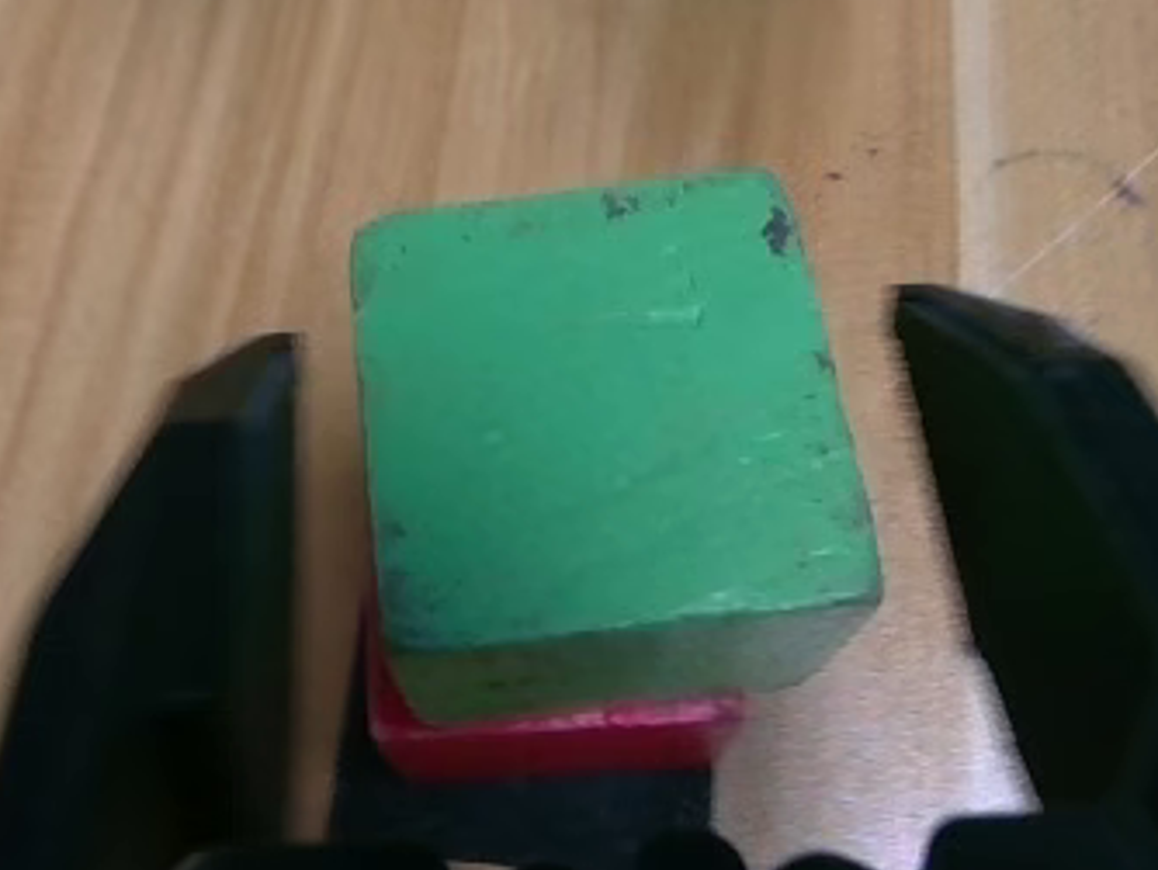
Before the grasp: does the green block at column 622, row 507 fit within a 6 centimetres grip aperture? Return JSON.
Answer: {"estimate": true}
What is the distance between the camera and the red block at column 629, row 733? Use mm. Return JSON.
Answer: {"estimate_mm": 153}
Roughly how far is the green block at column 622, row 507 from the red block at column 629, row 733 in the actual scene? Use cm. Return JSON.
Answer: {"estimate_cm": 4.2}
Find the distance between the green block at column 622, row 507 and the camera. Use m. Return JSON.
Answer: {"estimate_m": 0.123}
